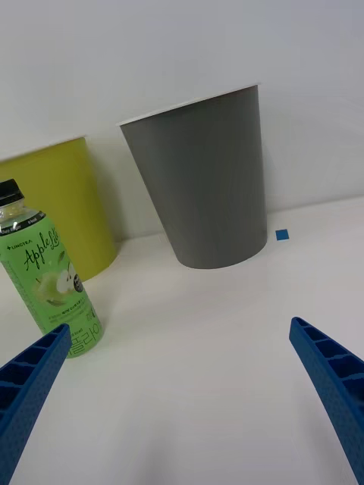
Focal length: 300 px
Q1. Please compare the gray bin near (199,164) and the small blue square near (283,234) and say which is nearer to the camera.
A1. gray bin

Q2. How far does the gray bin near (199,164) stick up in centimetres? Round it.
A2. 22

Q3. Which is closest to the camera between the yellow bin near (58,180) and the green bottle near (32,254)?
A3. green bottle

